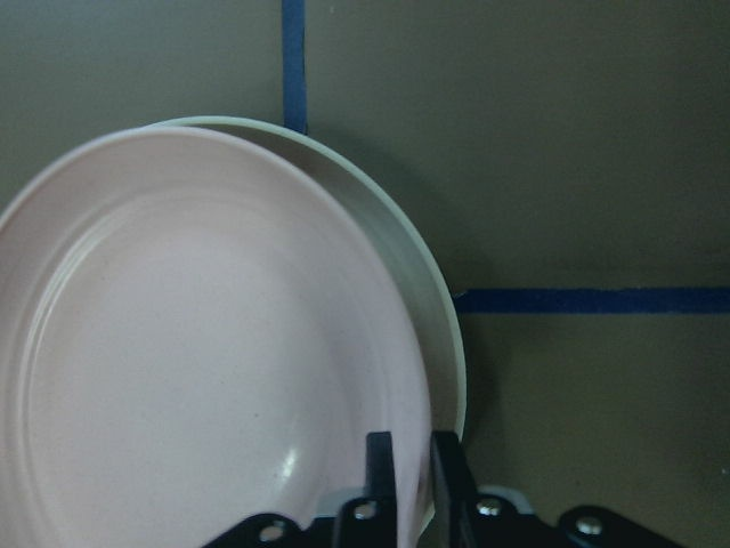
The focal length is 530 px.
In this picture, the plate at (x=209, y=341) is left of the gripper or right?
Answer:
left
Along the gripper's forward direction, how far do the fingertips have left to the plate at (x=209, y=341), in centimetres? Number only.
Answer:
5.3
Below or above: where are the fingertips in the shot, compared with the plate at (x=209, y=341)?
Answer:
below
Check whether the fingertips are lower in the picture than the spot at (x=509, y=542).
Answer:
no
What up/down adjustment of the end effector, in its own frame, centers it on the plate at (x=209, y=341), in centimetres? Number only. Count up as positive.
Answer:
2.6
